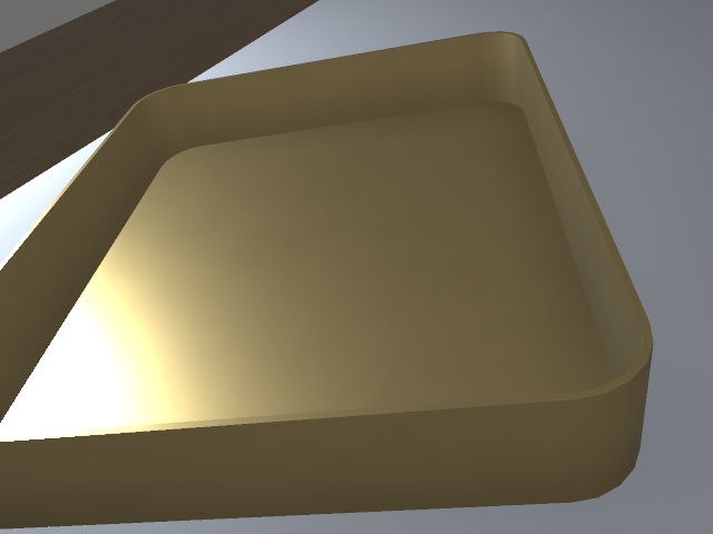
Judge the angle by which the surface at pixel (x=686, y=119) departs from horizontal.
0°.

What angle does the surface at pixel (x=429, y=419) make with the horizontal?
90°.

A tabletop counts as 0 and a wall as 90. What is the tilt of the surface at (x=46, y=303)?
90°.

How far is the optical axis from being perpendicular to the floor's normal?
37°.

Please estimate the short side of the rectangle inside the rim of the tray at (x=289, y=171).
28.9 cm.

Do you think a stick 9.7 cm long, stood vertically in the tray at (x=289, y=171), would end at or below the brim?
No.

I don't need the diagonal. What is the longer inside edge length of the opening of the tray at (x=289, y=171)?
33.9 cm.

